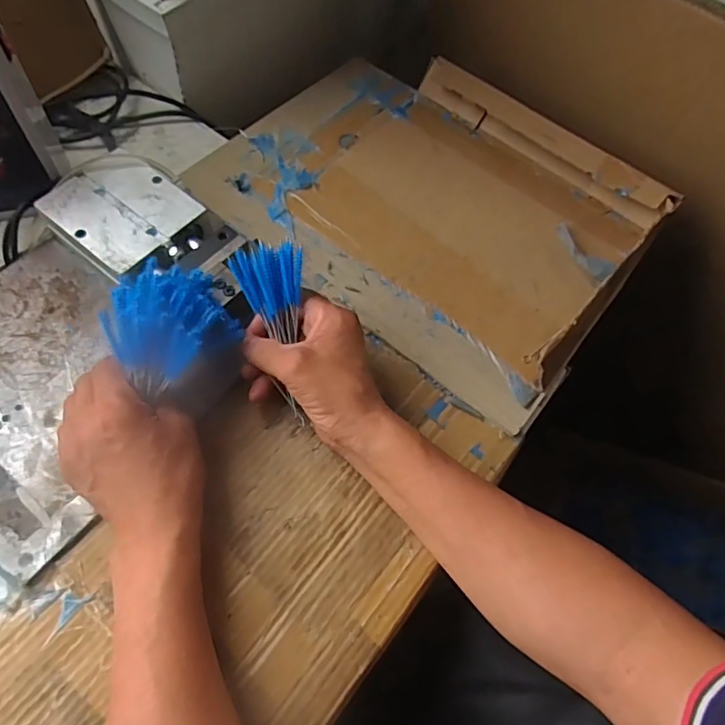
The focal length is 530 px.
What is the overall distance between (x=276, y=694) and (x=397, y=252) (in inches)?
15.00

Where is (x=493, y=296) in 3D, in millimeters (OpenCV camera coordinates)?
(124, -63, 515)

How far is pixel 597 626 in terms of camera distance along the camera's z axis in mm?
330

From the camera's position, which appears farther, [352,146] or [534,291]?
[352,146]

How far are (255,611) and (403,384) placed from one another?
21.1cm

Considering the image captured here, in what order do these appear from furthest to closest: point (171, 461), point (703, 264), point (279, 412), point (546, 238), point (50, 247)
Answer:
point (703, 264) → point (546, 238) → point (50, 247) → point (279, 412) → point (171, 461)

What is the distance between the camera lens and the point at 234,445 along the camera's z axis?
41.7 cm

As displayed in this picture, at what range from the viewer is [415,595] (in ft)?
1.269

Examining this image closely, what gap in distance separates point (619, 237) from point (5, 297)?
60.0 centimetres

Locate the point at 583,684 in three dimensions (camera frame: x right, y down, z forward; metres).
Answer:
(0.141, 0.206, 0.339)

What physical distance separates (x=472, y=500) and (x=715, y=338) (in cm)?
58.7

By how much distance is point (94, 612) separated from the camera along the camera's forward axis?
35.6 centimetres

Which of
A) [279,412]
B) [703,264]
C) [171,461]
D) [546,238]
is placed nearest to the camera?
[171,461]

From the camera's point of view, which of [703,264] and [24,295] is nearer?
[24,295]

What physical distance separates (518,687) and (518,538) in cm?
16.7

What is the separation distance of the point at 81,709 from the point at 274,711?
4.83 inches

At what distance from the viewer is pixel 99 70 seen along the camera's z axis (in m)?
0.584

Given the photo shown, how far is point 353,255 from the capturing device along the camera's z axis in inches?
20.41

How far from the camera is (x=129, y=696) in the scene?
0.968 feet

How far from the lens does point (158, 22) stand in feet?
1.652

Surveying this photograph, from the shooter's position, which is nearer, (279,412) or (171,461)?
(171,461)

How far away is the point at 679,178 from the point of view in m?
0.664

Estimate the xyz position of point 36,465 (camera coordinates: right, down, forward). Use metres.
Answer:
(-0.243, 0.077, 0.391)
